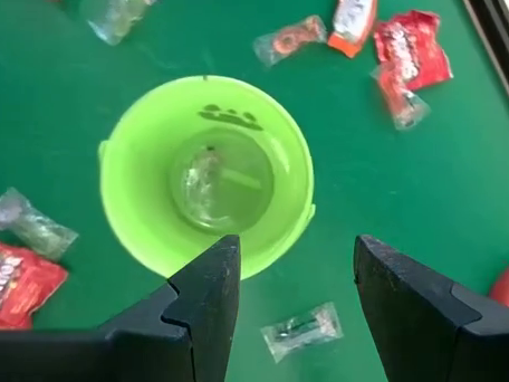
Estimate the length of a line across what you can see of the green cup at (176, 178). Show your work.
Real size: about 14.7 cm
Edges: (100, 181), (312, 174)
Size in pixels = sqrt((312 - 100)^2 + (181 - 174)^2) = 212 px
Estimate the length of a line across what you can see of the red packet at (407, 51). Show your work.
Real size: about 6.2 cm
Edges: (379, 58), (439, 44)
Size in pixels = sqrt((439 - 379)^2 + (58 - 44)^2) = 62 px
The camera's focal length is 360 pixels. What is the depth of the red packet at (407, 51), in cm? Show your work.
Distance = focal length * real size / size in pixels = 360 * 6.2 / 62 = 36.0 cm
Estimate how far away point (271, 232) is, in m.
0.302
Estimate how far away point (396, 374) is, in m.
0.081
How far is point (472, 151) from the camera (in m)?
0.384
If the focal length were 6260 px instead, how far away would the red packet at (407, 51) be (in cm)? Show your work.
Distance = focal length * real size / size in pixels = 6260 * 6.2 / 62 = 626.0 cm
